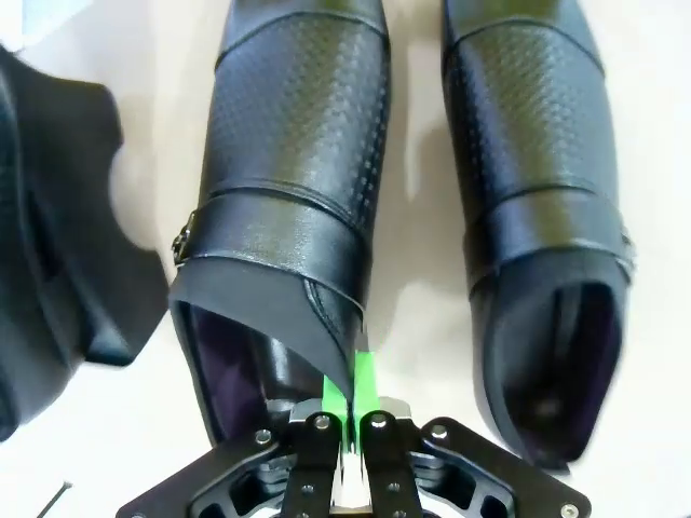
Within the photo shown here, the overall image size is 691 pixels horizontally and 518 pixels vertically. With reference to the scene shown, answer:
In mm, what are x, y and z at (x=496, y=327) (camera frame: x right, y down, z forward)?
(53, 21, 130)

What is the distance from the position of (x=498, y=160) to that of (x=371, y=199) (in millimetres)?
51

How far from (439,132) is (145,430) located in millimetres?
392

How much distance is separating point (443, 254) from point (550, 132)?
107mm

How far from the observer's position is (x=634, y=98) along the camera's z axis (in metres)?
0.164

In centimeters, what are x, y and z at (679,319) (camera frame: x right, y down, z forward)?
(24.0, 3.8, 20.6)

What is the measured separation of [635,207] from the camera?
18.8 centimetres

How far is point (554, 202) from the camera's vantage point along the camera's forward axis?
0.404 ft

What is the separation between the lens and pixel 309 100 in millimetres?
134

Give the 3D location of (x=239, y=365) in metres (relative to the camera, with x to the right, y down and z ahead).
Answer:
(-0.043, 0.040, 0.153)

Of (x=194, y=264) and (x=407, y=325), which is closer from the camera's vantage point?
(x=194, y=264)

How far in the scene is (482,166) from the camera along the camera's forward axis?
145 millimetres

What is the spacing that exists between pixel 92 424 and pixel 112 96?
38.1 cm

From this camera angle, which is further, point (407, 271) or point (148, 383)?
point (148, 383)

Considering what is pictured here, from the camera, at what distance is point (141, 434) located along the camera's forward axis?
0.361 metres

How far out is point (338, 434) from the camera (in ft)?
0.342

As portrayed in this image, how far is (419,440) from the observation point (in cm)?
10.5

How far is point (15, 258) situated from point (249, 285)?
14.6cm

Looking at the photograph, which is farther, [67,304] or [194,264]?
[67,304]

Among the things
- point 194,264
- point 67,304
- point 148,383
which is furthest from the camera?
point 148,383

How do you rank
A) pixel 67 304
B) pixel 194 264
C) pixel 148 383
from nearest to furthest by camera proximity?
pixel 194 264 → pixel 67 304 → pixel 148 383

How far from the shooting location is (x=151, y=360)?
12.15 inches

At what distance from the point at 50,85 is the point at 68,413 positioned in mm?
414
